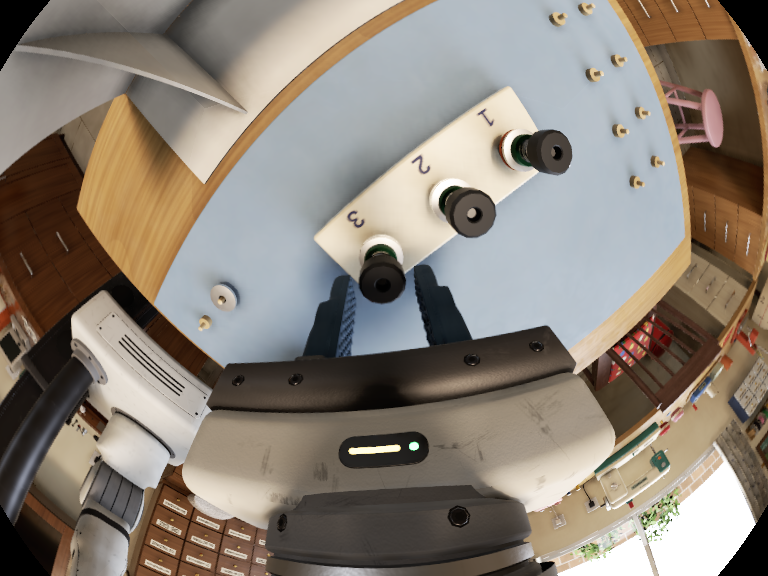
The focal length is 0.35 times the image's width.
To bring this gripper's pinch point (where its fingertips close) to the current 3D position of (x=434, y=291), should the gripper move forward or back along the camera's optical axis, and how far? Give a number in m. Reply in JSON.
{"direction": "back", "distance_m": 0.037}

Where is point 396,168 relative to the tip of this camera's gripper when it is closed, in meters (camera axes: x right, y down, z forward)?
(0.010, -0.092, 0.032)

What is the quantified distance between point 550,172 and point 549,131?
0.086 feet

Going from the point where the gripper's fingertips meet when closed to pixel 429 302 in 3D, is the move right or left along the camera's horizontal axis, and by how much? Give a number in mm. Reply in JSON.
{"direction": "right", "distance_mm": 21}

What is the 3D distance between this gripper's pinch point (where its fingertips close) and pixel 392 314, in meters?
0.125

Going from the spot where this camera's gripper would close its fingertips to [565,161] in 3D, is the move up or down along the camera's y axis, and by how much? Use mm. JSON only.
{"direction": "up", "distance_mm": 77}

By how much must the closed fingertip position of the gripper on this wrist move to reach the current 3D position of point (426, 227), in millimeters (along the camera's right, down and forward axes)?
(36, -49, 56)

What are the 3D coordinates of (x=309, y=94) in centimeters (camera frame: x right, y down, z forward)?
(-6.3, -16.5, 17.8)

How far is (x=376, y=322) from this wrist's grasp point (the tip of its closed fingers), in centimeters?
13.2

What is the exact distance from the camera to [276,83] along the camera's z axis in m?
0.175

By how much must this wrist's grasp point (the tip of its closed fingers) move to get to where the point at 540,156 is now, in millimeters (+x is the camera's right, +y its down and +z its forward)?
(93, -76, -38)

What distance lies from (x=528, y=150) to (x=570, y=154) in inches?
1.13

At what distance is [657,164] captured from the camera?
7.26 inches

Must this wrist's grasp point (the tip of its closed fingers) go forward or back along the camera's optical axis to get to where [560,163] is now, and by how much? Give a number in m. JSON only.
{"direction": "back", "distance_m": 0.037}

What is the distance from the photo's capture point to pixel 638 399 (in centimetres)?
111.5

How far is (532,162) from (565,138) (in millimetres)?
29

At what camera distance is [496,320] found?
294 mm

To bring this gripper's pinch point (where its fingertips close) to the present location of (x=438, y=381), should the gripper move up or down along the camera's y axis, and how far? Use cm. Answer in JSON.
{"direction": "down", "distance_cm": 2.6}

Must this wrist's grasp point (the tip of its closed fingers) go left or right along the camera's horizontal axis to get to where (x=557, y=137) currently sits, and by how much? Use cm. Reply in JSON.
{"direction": "right", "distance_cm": 10.5}

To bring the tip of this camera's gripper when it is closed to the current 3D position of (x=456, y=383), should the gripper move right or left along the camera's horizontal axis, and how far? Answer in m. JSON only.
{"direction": "right", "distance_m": 0.018}
